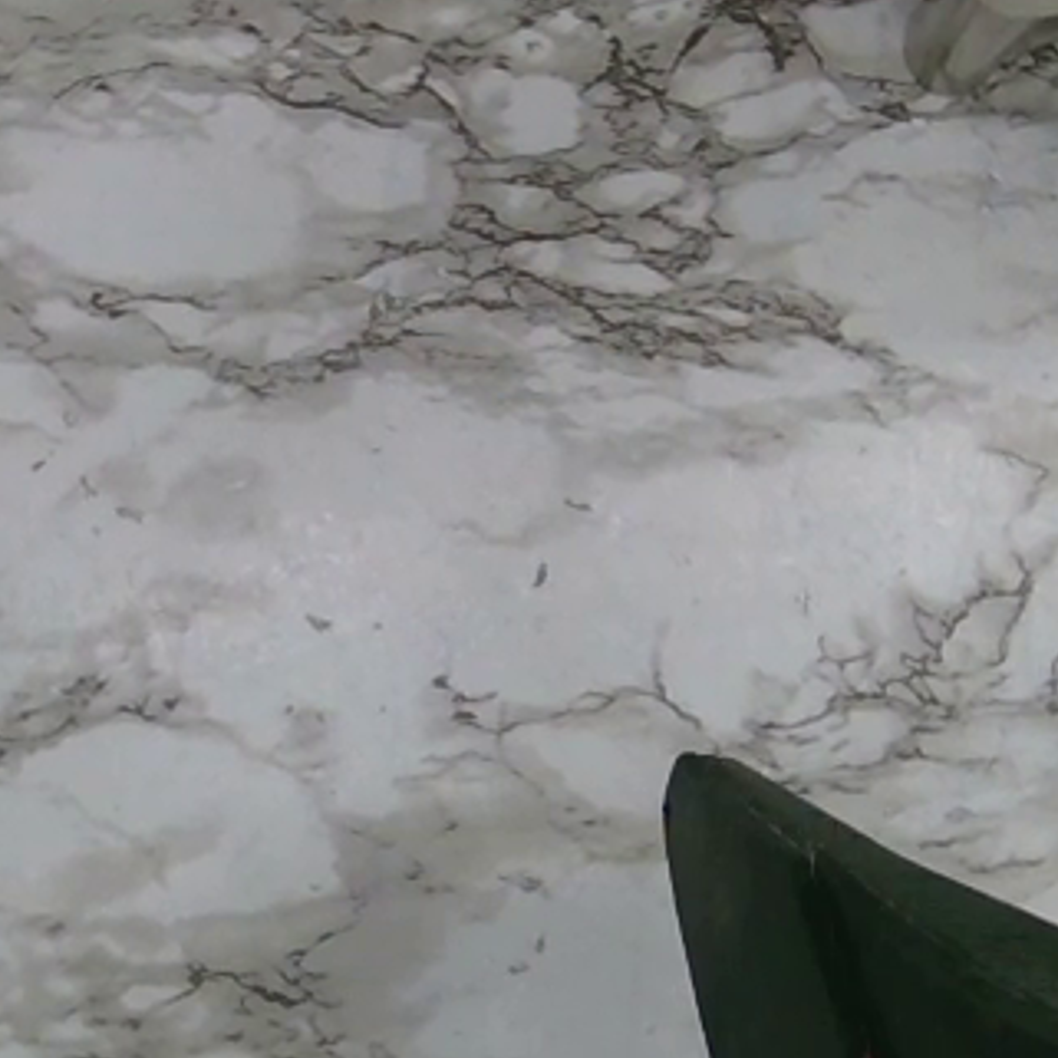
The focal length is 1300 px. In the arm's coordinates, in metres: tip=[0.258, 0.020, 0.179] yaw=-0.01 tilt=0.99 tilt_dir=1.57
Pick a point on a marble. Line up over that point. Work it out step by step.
Marble: at (278, 347)
Where the gripper would land: (329, 781)
Gap right in the picture ≈ -0.013 m
Gap up in the picture ≈ 0.107 m
Picture right, in the arm's axes = (cos(yaw), sin(yaw)) = (cos(-0.01), sin(-0.01)) = (1.000, -0.010)
Picture up, in the arm's axes = (-sin(yaw), cos(yaw)) = (0.010, 1.000)
Move = gap right × picture right + gap up × picture up = -0.013 × (1.000, -0.010) + 0.107 × (0.010, 1.000) = (-0.012, 0.107) m
New position = tip + move = (0.258, 0.020) + (-0.012, 0.107) = (0.246, 0.127) m
Length of the move = √((-0.012)² + 0.107²) = 0.108 m
Lined up before the move (within 0.02 m)? 0.108 ≥ 0.02, so no
